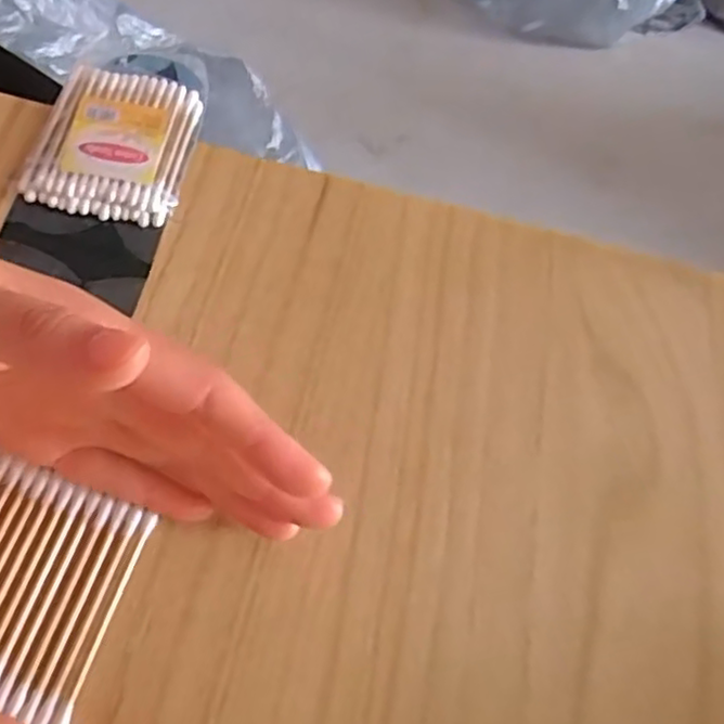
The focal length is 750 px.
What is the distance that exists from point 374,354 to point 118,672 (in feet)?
0.467

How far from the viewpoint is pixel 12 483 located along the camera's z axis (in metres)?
0.231

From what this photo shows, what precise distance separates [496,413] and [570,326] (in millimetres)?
53

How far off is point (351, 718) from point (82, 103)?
0.832 ft

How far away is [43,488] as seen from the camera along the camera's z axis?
23.3cm

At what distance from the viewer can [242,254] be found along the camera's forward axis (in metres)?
0.297

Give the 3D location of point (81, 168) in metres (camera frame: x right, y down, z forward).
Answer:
(-0.116, -0.080, 0.284)

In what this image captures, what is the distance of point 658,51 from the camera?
1.278 metres

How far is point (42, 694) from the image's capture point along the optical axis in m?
0.211

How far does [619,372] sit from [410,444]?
9.1 cm

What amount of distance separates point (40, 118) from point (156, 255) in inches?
3.45

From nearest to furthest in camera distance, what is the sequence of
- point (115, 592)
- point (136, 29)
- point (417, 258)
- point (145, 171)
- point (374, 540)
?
point (115, 592), point (374, 540), point (145, 171), point (417, 258), point (136, 29)

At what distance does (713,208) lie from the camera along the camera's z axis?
3.880 feet

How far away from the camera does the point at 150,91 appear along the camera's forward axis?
1.015 ft

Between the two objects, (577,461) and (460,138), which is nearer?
(577,461)

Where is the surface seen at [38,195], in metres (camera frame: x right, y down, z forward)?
(-0.132, -0.068, 0.277)

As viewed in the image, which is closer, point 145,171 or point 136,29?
point 145,171

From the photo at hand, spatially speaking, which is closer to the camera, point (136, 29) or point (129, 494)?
point (129, 494)

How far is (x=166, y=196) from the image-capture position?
0.956 ft

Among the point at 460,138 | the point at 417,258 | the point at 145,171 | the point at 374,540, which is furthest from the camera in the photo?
the point at 460,138

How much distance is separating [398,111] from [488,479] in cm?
89.7

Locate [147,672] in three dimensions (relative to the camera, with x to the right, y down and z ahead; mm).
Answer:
(-67, 93, 225)

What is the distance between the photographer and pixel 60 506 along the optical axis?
0.233 metres
